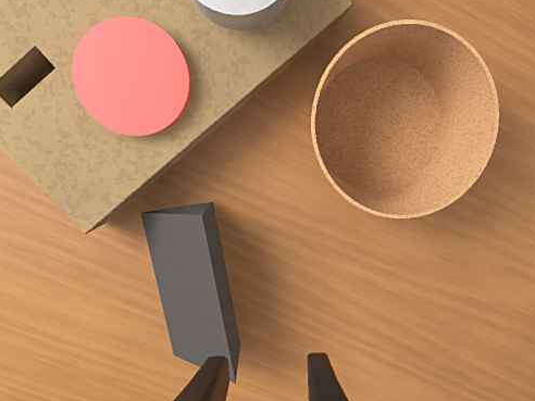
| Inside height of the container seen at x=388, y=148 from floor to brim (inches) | 2.2 |
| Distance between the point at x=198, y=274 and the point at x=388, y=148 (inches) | 5.2 |
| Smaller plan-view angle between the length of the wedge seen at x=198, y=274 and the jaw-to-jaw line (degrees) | 83 |
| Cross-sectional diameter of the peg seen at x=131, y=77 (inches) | 2.1 |
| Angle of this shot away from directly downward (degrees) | 8 |
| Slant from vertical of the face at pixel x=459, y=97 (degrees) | 6 |
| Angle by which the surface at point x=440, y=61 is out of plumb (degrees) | 6 |
